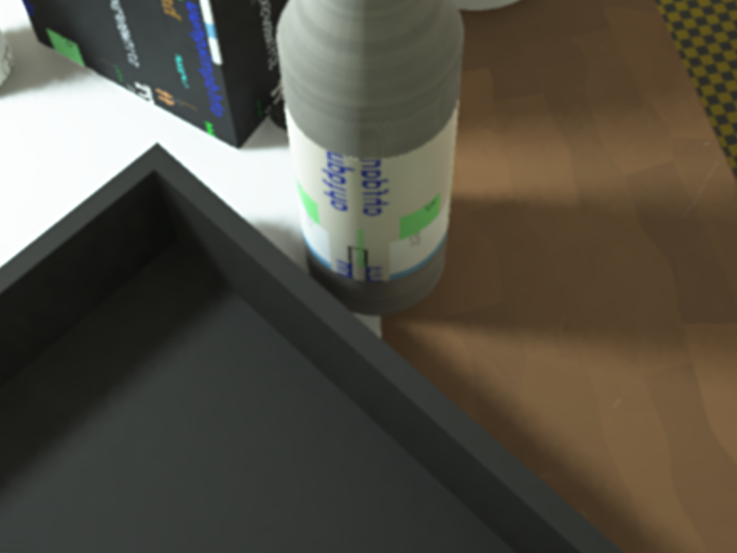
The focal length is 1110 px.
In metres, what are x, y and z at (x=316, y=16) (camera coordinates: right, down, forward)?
(-0.020, -0.098, 0.414)

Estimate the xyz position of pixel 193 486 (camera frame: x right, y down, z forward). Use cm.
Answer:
(-8.7, 10.3, 54.9)

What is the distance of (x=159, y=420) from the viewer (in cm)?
56.5

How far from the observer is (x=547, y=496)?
0.471m

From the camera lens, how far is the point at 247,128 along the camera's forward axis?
0.639 m

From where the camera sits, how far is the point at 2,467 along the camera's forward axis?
55.5 cm

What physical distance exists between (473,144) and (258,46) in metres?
0.138

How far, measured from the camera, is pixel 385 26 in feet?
1.339

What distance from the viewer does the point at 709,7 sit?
6.131 feet

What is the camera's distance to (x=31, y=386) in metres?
0.575

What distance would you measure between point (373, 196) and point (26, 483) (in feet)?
0.757

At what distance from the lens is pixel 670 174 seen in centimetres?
63.3
